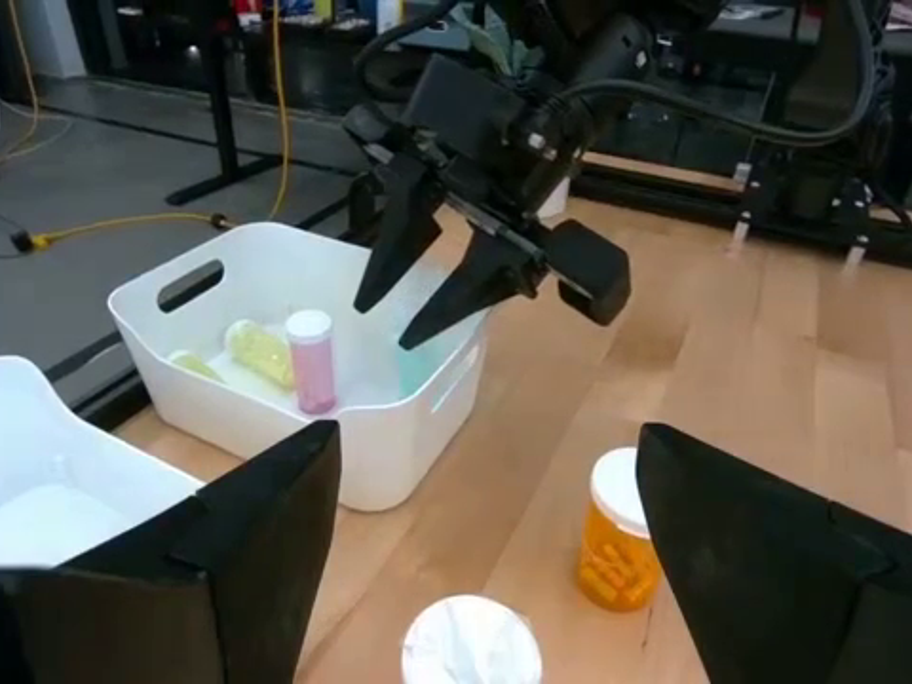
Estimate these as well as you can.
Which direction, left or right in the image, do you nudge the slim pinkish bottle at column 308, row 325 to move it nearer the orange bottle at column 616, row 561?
right
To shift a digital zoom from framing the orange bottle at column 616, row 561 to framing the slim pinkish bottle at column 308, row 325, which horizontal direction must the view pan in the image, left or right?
left
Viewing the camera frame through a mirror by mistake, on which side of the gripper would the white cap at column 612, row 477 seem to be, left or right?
left
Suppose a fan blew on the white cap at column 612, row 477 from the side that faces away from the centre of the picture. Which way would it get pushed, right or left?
left
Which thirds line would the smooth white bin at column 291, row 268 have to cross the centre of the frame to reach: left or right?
right
